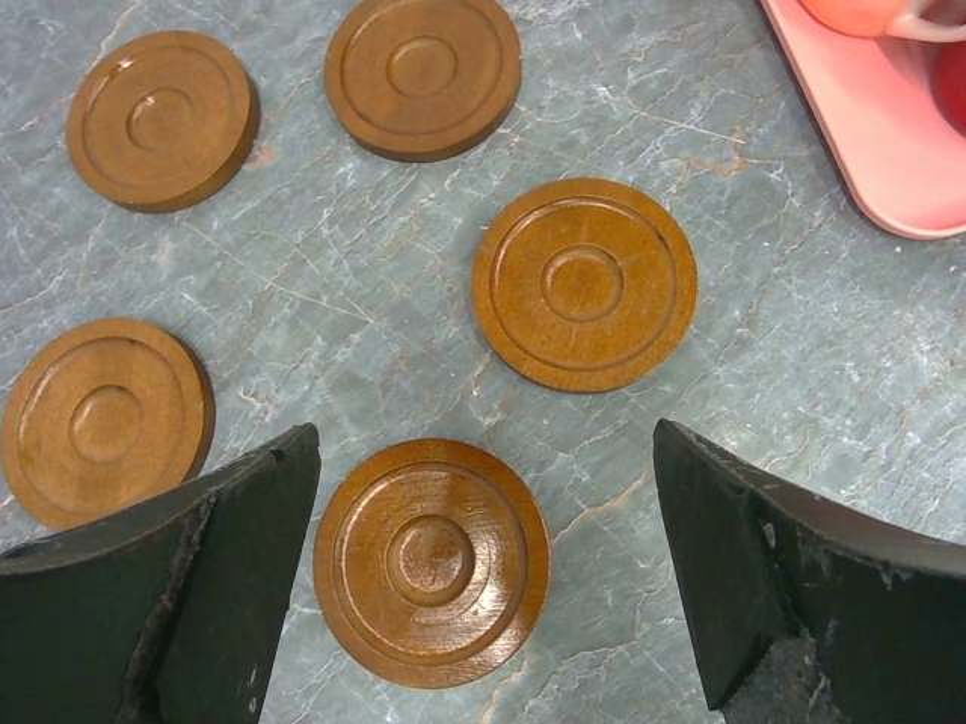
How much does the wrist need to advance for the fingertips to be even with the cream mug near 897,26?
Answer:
approximately 0.231 m
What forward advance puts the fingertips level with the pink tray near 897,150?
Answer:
approximately 0.191 m
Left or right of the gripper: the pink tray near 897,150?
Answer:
right
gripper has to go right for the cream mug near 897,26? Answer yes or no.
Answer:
yes
